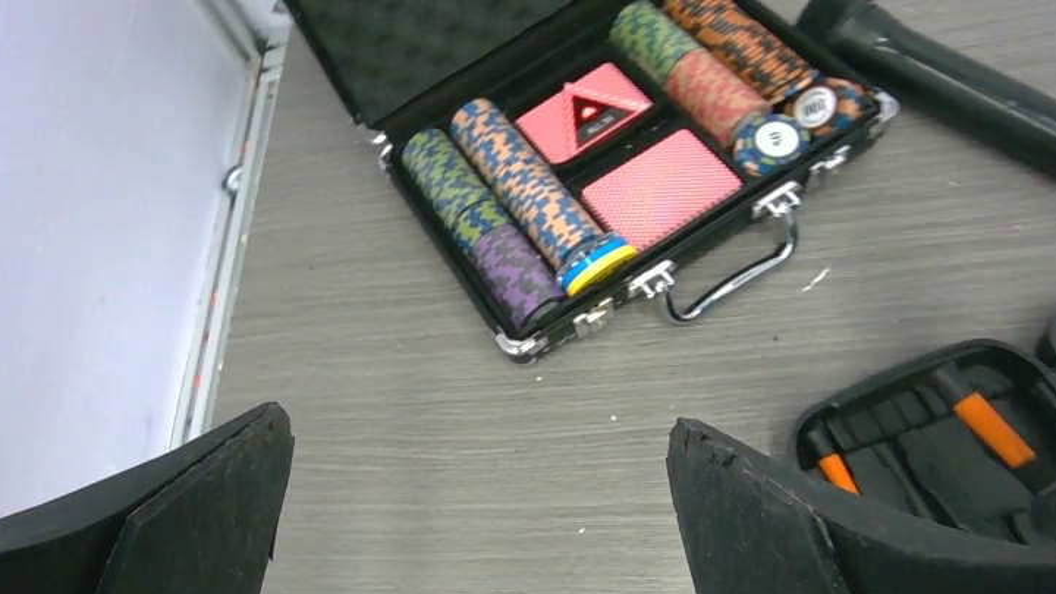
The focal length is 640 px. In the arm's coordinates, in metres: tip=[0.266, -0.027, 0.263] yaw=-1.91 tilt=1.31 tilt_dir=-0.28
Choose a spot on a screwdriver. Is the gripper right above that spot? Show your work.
Screwdriver: at (968, 402)
Going straight down, the gripper lands at: (576, 559)
Error right in the picture ≈ 0.184 m
Error up in the picture ≈ 0.048 m
Picture right, in the arm's axes = (cos(yaw), sin(yaw)) = (cos(-1.91), sin(-1.91)) = (-0.333, -0.943)
Picture up, in the arm's axes = (-sin(yaw), cos(yaw)) = (0.943, -0.333)
Move = error right × picture right + error up × picture up = 0.184 × (-0.333, -0.943) + 0.048 × (0.943, -0.333) = (-0.016, -0.189) m
Goal = tip + move = (0.266, -0.027) + (-0.016, -0.189) = (0.250, -0.216) m
Length of the move = √((-0.016)² + (-0.189)²) = 0.190 m
Lined up (within 0.02 m)? 0.190 ≥ 0.02, so no
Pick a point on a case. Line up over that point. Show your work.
Case: at (415, 55)
Going straight down, the gripper lands at: (576, 559)
Error right in the picture ≈ -0.091 m
Error up in the picture ≈ 0.353 m
Picture right, in the arm's axes = (cos(yaw), sin(yaw)) = (cos(-1.91), sin(-1.91)) = (-0.333, -0.943)
Picture up, in the arm's axes = (-sin(yaw), cos(yaw)) = (0.943, -0.333)
Move = error right × picture right + error up × picture up = -0.091 × (-0.333, -0.943) + 0.353 × (0.943, -0.333) = (0.363, -0.032) m
Goal = tip + move = (0.266, -0.027) + (0.363, -0.032) = (0.629, -0.059) m
Length of the move = √(0.363² + (-0.032)²) = 0.364 m
Lined up before moving (within 0.02 m)? 0.364 ≥ 0.02, so no
